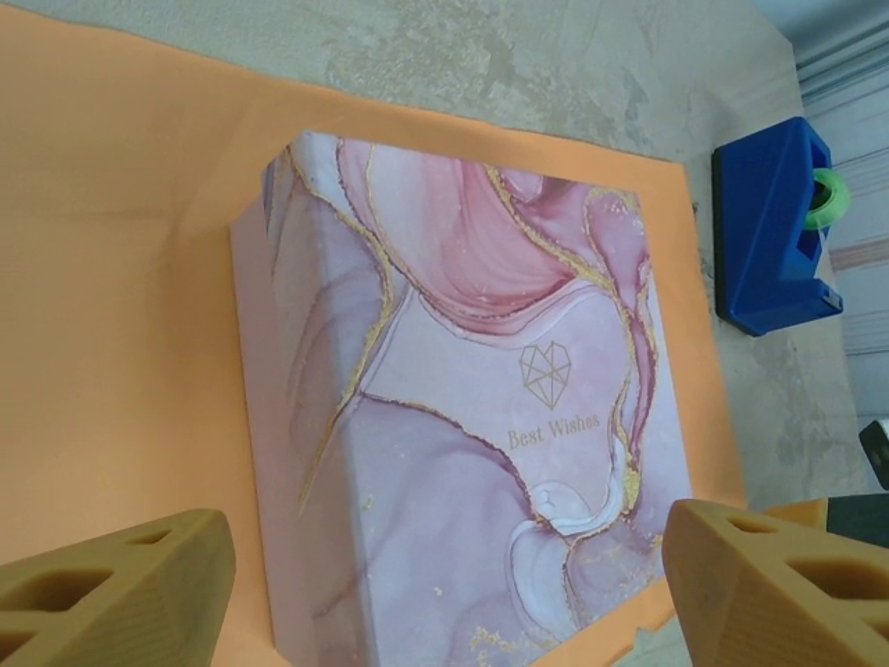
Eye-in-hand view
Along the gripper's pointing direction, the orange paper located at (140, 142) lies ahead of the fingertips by 11.3 cm.
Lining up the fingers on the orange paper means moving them 9.8 cm left and 5.0 cm up.
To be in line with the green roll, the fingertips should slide 28.2 cm right.
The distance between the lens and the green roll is 38.9 cm.
